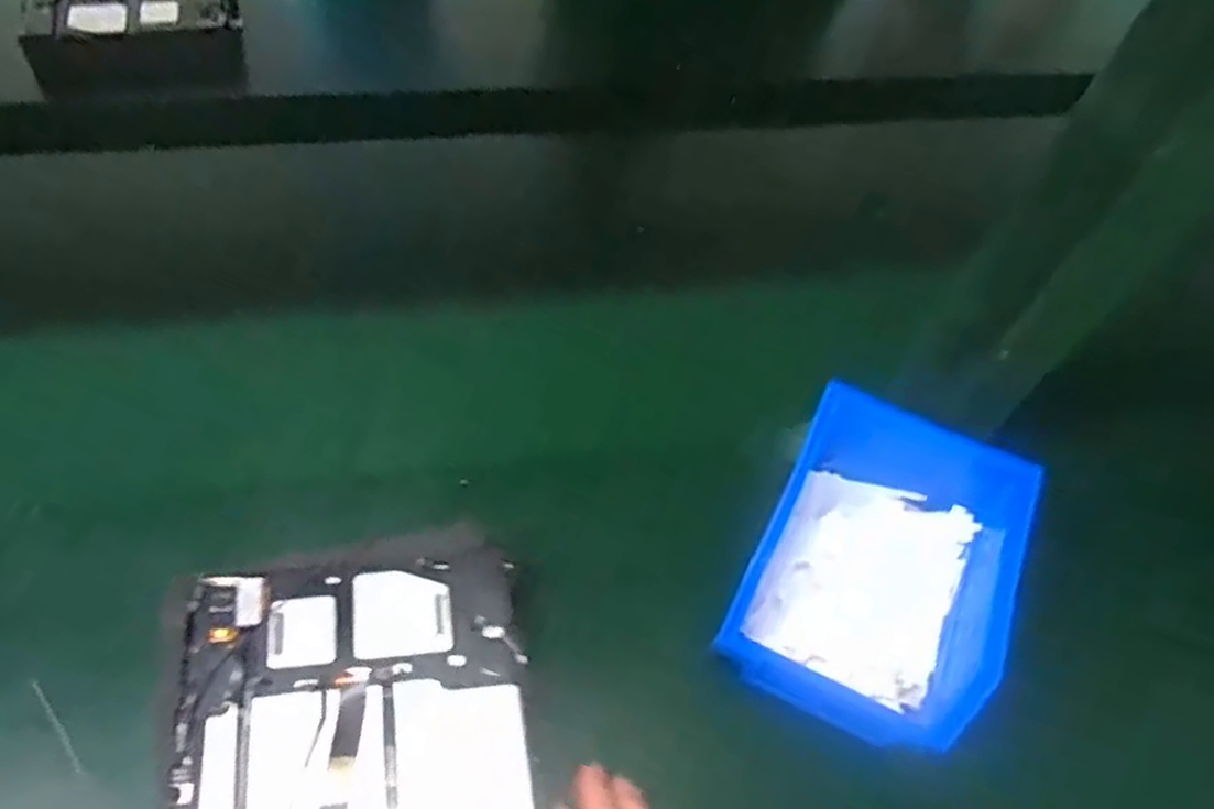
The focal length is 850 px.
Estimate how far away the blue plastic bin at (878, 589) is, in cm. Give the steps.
Opposite edges: (962, 433), (833, 727)
Real size ≈ 15.1 cm
Apparent size = √((962 − 833)² + (727 − 433)²) = 321 px
Depth = focal length × real size / apparent size = 850 × 15.1 / 321 = 40.0 cm
